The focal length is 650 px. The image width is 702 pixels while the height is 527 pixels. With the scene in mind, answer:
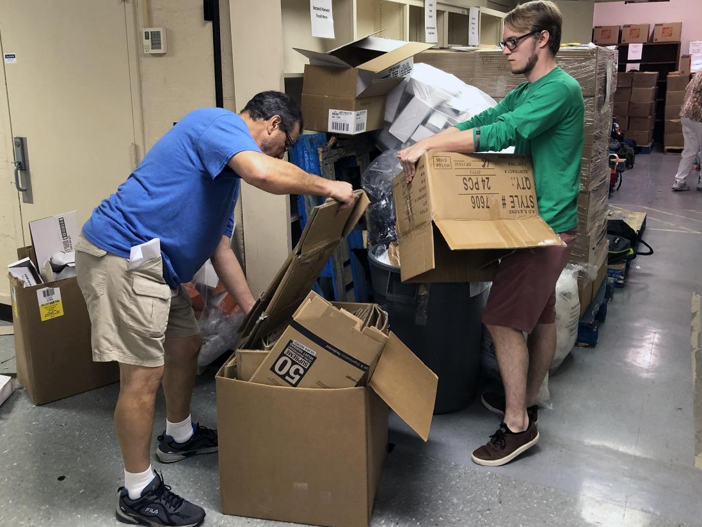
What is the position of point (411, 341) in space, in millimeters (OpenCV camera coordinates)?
(238, 306, 2528)

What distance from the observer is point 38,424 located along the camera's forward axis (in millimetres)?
2580

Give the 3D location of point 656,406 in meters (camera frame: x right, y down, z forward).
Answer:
(1.28, 0.60, 2.70)

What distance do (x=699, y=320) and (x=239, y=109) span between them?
279 cm

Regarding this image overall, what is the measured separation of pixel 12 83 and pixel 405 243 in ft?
7.71

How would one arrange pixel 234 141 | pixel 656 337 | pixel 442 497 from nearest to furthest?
pixel 234 141 → pixel 442 497 → pixel 656 337

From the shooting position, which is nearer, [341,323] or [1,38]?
[341,323]

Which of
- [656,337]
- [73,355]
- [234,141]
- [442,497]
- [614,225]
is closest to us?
[234,141]

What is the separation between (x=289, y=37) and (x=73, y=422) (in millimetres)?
1844

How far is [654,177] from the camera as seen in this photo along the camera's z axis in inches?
319

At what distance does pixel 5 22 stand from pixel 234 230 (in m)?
1.61

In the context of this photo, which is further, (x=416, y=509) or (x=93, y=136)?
(x=93, y=136)

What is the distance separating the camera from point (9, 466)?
2.30 m

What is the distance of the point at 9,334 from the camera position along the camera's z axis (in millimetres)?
3436

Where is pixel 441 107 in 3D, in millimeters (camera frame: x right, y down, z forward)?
(400, -688, 2854)

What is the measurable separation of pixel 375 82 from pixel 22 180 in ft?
6.44

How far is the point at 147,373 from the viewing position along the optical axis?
191cm

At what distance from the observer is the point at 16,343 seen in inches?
111

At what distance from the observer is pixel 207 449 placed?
237cm

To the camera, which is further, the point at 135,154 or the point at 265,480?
the point at 135,154

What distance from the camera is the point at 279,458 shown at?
74.8 inches

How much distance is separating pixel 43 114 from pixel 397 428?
2.31 meters

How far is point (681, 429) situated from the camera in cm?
252
